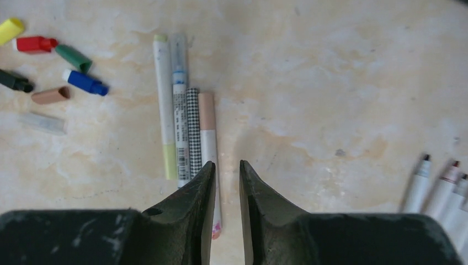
In which direction and by how much should the end effector translate sideways to align with the pen at (160, 42)?
=> 2.3 inches left.
how far in front of the tool tip is the pen at (160, 42), along the approach
=> Still 4.2 inches.
